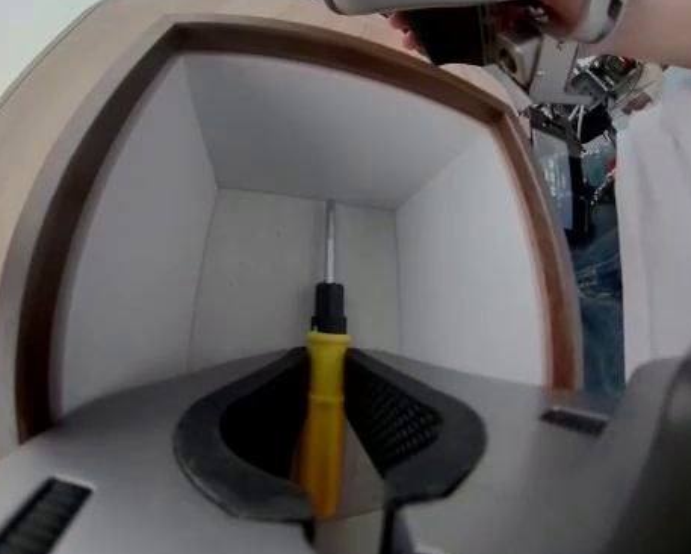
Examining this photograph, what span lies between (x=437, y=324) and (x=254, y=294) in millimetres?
96

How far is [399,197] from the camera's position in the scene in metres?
0.133

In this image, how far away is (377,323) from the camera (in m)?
0.137

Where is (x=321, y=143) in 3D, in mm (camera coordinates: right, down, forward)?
(-10, -60, 90)

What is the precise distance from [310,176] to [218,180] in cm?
5.4

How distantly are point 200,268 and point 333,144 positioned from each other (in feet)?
0.310

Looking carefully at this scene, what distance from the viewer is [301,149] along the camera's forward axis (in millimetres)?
93

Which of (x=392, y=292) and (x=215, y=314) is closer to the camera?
(x=215, y=314)

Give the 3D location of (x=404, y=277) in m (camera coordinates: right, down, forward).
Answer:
(0.037, 0.001, 0.142)

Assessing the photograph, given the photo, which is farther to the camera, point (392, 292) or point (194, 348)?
point (392, 292)

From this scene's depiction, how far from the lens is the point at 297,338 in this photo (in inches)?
4.73

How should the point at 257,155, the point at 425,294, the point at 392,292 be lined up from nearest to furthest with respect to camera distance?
the point at 257,155 < the point at 425,294 < the point at 392,292

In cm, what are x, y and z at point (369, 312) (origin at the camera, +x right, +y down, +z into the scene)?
(1.4, 2.1, 13.7)

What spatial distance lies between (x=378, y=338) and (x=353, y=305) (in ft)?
0.083

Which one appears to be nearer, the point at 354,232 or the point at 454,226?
the point at 454,226

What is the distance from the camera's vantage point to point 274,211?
12.6 cm

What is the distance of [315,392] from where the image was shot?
0.106m

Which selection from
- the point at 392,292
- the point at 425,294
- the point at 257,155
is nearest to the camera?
the point at 257,155

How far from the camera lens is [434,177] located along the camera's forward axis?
0.113 meters

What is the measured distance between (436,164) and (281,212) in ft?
0.294

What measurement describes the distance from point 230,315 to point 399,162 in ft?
0.384

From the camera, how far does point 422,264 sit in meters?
0.126

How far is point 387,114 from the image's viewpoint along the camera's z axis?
7.5 cm
